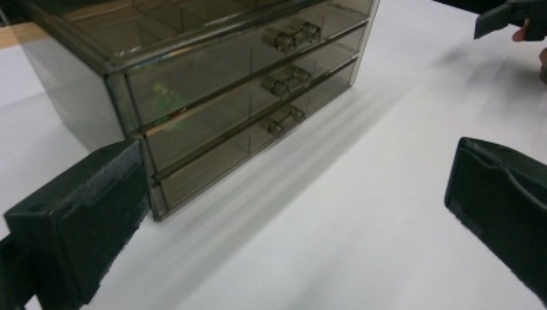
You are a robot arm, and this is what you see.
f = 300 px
The 3D distance between point (380, 112) and point (256, 216) comes to 0.169 m.
Taking depth into account, point (236, 39) and point (529, 223) are 0.141 m apart.
The distance from the camera to point (256, 216) is 0.196 m.
Straight-line distance, point (275, 79) to point (199, 187): 0.087 m.
In this image, the depth of point (529, 223) is roughly 0.061 m.
The image puts point (199, 187) at a depth of 0.198 m.
The distance between the lens and point (380, 112) is 0.289 m.
Point (529, 105) is at a depth of 0.324 m.
